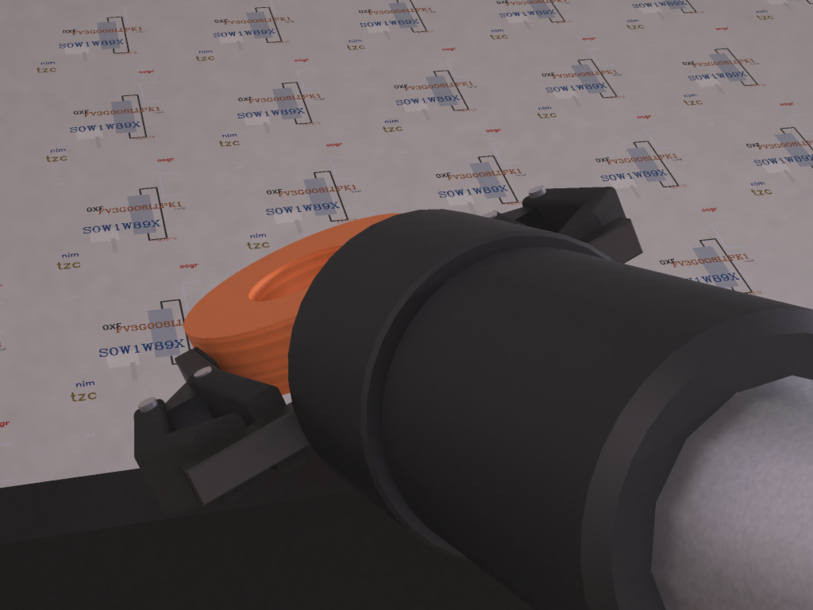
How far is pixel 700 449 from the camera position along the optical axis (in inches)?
7.13

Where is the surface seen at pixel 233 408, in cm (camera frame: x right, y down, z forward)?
(-3.9, 2.3, 30.8)

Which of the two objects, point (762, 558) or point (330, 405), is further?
point (330, 405)

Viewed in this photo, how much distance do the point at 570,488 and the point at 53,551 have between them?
0.219m

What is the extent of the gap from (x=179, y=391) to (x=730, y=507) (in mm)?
186

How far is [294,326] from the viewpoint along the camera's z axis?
0.291 m

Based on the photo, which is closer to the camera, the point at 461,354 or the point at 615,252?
the point at 461,354

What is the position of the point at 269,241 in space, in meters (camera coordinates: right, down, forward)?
(-0.206, -0.095, 2.051)

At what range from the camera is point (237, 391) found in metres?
0.305

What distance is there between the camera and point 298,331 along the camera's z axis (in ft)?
0.946

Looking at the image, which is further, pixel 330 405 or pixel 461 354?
pixel 330 405

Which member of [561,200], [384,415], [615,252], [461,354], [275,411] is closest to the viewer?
[461,354]

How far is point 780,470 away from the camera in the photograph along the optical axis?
167mm

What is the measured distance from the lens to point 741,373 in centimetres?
18.6

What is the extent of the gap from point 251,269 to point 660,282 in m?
0.203

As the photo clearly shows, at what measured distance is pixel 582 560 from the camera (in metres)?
0.184

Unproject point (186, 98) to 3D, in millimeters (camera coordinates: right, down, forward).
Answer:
(-377, -355, 2342)

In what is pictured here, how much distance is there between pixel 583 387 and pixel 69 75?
2.300 metres

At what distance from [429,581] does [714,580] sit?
9.96 inches

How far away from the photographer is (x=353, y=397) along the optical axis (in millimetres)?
256

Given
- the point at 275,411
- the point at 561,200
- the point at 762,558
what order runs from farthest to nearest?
the point at 561,200 → the point at 275,411 → the point at 762,558

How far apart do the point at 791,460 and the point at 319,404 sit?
0.411ft

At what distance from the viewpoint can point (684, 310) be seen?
19.6cm
